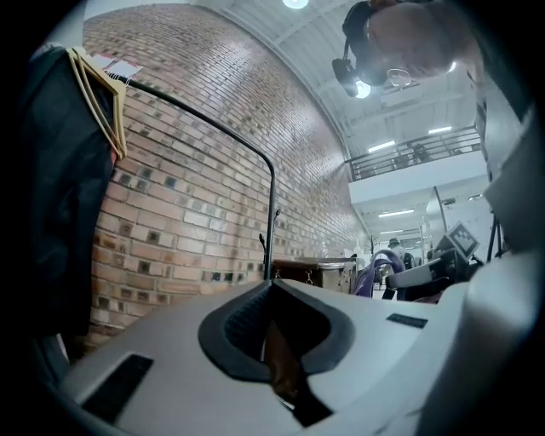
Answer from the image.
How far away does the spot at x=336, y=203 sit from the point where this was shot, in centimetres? 209.4 centimetres
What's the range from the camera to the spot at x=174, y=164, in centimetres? 48.2 centimetres
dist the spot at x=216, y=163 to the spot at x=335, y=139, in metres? 4.398 metres
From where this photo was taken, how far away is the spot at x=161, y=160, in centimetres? 43.6 centimetres
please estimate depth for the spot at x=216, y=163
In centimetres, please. 63.9 centimetres
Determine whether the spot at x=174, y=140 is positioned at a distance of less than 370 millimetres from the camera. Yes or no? no
